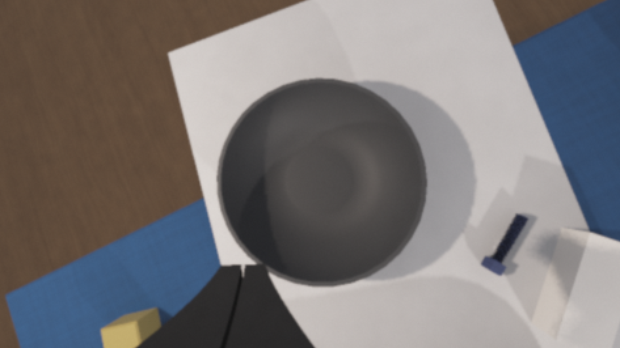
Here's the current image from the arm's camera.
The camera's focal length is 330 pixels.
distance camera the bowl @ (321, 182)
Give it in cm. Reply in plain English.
The bowl @ (321, 182) appears at a camera distance of 24.9 centimeters.

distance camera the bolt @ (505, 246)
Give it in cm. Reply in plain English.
The bolt @ (505, 246) appears at a camera distance of 23.4 centimeters.

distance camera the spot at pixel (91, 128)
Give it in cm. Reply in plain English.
The spot at pixel (91, 128) appears at a camera distance of 119.9 centimeters.

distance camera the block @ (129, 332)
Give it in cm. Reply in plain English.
The block @ (129, 332) appears at a camera distance of 22.9 centimeters.

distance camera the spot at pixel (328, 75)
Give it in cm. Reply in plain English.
The spot at pixel (328, 75) appears at a camera distance of 25.6 centimeters.

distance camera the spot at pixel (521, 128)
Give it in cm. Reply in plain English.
The spot at pixel (521, 128) appears at a camera distance of 24.5 centimeters.

